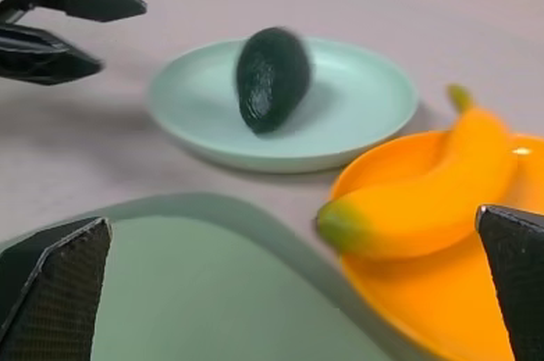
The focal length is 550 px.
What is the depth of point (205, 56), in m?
0.456
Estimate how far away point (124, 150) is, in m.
0.363
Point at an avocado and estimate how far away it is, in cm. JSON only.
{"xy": [273, 71], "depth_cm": 36.1}
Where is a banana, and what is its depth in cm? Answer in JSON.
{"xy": [419, 217], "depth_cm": 25.2}
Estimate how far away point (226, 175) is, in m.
0.337
